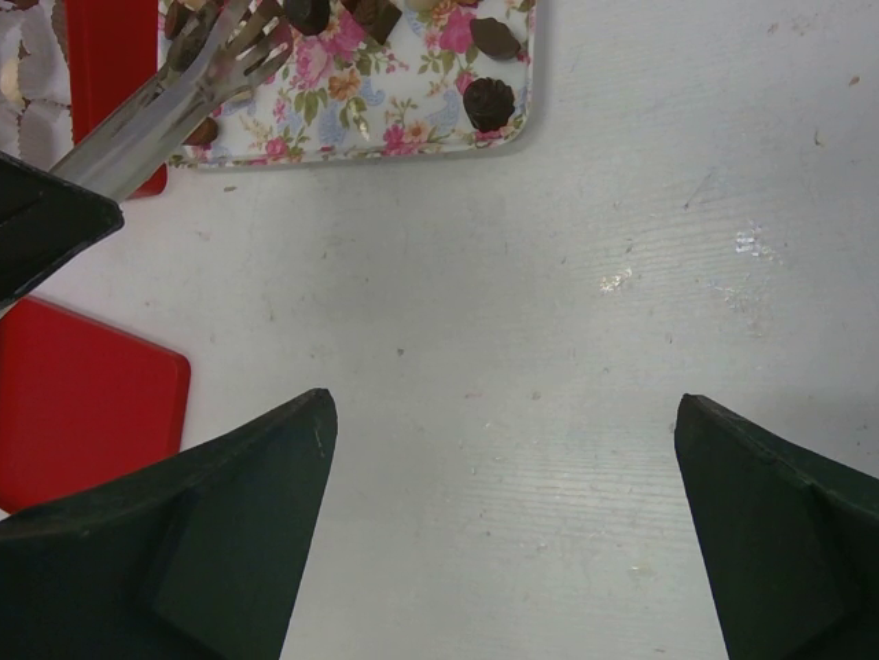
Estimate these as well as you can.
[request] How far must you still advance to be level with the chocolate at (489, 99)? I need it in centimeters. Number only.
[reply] 22.8
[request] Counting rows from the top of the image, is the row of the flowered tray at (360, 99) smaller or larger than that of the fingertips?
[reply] Smaller
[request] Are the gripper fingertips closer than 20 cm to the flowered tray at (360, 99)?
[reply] No
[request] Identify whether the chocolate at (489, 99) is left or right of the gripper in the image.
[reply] left
